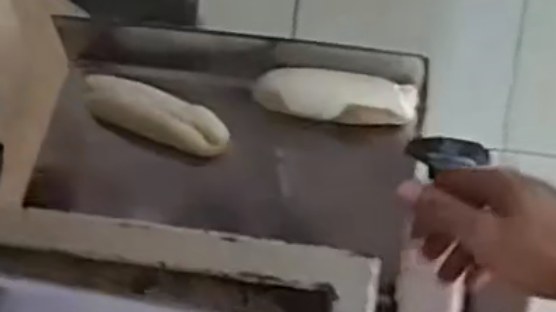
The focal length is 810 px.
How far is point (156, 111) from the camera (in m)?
0.805
